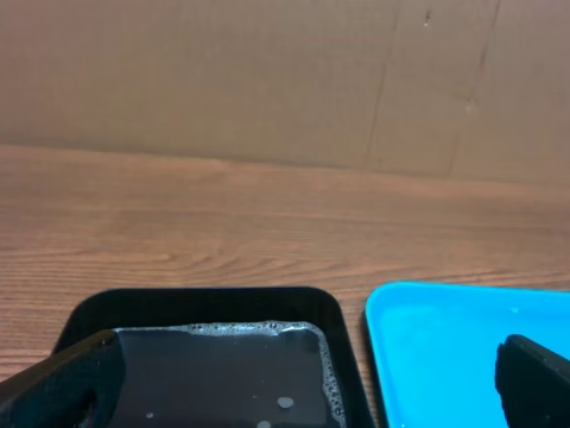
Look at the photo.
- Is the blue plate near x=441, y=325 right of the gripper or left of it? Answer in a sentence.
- I'm going with right.
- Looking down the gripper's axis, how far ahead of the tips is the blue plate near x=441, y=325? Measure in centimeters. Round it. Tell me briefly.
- 19cm.
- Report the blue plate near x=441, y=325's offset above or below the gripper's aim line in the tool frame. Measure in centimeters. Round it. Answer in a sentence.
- Shift 17cm down.
